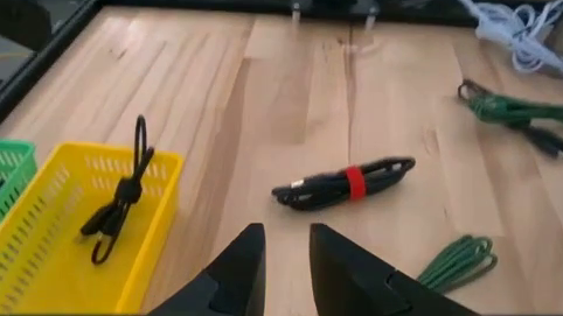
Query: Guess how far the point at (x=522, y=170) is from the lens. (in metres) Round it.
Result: Looks like 0.38 metres.
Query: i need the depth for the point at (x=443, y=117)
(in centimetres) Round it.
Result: Around 43 centimetres.
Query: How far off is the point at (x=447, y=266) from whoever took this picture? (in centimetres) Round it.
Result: Close to 30 centimetres.
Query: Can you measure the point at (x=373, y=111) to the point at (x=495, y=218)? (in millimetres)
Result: About 166 millimetres apart.
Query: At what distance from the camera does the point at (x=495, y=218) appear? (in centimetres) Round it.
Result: Maybe 34 centimetres.
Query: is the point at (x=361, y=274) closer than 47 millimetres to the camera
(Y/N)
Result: N
